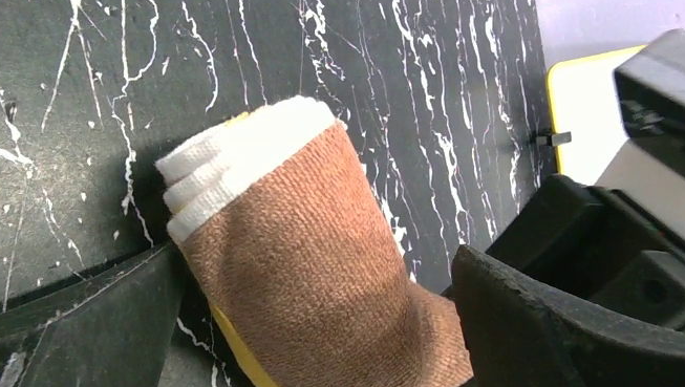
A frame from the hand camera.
viewer distance to pixel <340, 248>: 5.2 inches
viewer distance to pixel <116, 4>: 5.6 inches
viewer distance to pixel <90, 205>: 5.1 inches
viewer distance to pixel <309, 190>: 5.1 inches
viewer distance to pixel <612, 330>: 3.1 inches
viewer distance to pixel <142, 123>: 5.7 inches
camera depth of pixel <639, 167>: 6.9 inches
3D dist pixel <90, 205> to pixel <116, 4>: 2.6 inches
